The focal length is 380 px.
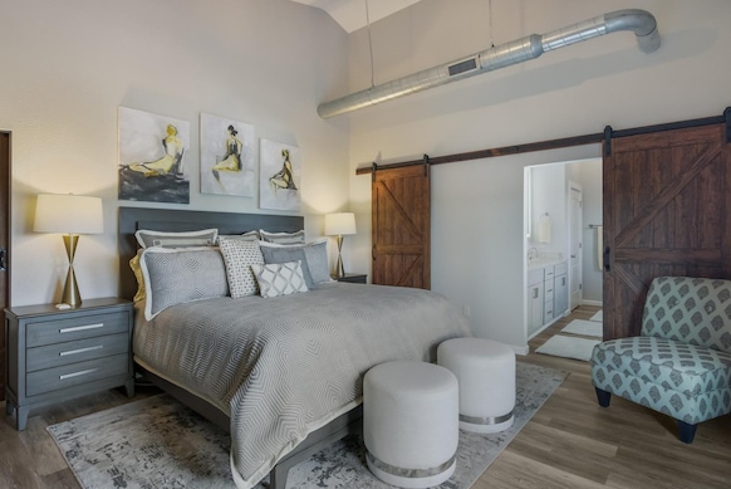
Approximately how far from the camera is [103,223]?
326 cm

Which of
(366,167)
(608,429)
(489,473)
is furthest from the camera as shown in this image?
(366,167)

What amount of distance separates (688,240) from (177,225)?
4.56 m

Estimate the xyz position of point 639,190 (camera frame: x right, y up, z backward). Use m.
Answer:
(2.44, 0.48, -3.34)

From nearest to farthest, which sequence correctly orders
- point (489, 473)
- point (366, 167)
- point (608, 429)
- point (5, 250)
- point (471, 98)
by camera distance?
point (489, 473) → point (608, 429) → point (5, 250) → point (471, 98) → point (366, 167)

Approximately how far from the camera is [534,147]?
3.92 metres

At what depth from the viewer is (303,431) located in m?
1.88

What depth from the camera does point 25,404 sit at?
2.53 metres

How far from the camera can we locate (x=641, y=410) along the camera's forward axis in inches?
107

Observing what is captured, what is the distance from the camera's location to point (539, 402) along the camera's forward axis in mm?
2866

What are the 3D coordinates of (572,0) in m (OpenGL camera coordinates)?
(2.02, 2.39, -3.69)

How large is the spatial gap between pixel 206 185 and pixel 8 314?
1907 mm

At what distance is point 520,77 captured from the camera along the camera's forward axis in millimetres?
4018

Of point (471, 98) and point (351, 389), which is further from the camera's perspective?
point (471, 98)

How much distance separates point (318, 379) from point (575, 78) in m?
3.70

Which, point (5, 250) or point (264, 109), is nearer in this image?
point (5, 250)

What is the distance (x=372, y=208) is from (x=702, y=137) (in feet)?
11.5

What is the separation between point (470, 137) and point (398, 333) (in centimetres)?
282

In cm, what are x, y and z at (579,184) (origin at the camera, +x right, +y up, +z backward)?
(394, 111, -692)

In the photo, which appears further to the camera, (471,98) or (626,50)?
(471,98)

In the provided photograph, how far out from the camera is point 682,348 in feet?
8.32

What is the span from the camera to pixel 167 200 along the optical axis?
3.71 meters

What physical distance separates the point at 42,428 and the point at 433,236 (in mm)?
3965
